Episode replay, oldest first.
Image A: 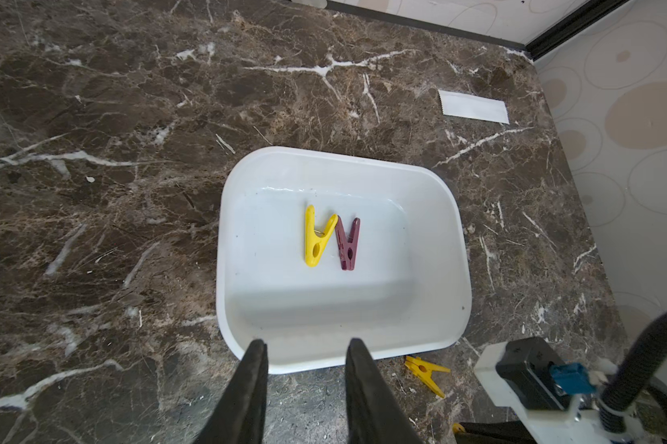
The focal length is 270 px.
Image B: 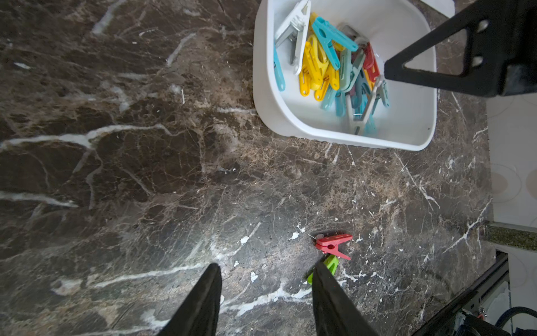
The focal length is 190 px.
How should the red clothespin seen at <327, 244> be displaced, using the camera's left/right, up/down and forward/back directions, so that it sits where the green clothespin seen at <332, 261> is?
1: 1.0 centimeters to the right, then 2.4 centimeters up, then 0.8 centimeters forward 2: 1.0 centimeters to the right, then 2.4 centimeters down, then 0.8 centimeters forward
2
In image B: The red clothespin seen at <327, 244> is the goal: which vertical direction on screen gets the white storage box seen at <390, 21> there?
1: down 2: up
1
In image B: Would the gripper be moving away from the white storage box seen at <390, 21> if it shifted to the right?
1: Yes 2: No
2
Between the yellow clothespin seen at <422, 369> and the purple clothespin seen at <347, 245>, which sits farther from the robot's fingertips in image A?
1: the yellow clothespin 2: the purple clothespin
1
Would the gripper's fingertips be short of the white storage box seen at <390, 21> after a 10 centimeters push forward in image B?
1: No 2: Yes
2
